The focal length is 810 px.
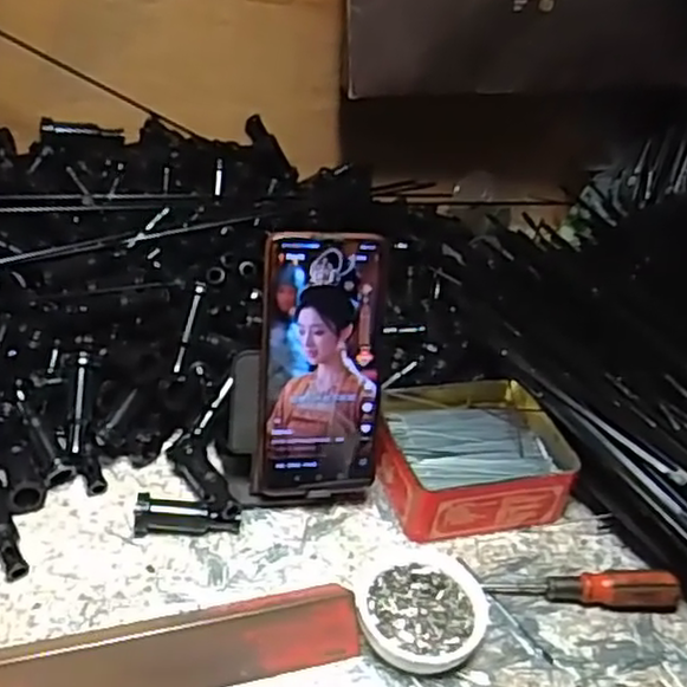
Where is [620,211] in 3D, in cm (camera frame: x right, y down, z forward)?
(25.5, -12.2, 75.2)

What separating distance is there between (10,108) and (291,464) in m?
0.384

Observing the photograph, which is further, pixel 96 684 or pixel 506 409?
pixel 506 409

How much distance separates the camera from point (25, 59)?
628 millimetres

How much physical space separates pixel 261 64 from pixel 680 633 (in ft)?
1.769

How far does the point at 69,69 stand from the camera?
2.115ft

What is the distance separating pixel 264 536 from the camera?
0.515 meters

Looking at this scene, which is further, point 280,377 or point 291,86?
point 291,86

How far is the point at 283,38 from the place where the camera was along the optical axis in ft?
2.254

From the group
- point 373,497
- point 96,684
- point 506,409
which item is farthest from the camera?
point 506,409

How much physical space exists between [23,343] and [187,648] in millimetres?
256

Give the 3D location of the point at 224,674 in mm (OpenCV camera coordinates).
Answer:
(-64, 177, 425)

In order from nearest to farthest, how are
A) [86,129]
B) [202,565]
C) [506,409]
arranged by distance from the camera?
[202,565] < [506,409] < [86,129]

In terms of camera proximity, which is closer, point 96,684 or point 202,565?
point 96,684

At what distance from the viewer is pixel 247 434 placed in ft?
1.692

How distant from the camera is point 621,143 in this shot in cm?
76.0

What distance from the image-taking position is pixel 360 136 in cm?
78.5

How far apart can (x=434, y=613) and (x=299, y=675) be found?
0.087m

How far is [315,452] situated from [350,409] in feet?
0.121

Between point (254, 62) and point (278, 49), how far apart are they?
23 millimetres

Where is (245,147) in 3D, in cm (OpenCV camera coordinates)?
(-8.7, -17.3, 71.2)

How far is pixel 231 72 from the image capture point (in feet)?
2.269

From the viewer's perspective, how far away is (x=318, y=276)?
0.498 meters
